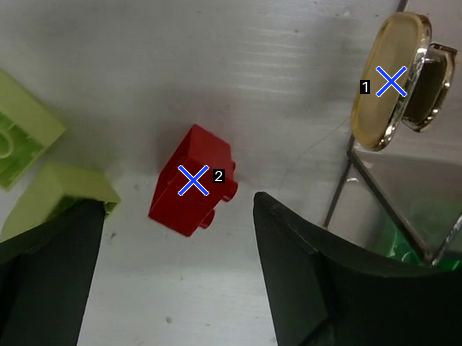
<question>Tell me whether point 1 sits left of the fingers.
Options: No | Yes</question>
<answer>No</answer>
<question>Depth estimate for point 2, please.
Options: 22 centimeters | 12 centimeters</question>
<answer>12 centimeters</answer>
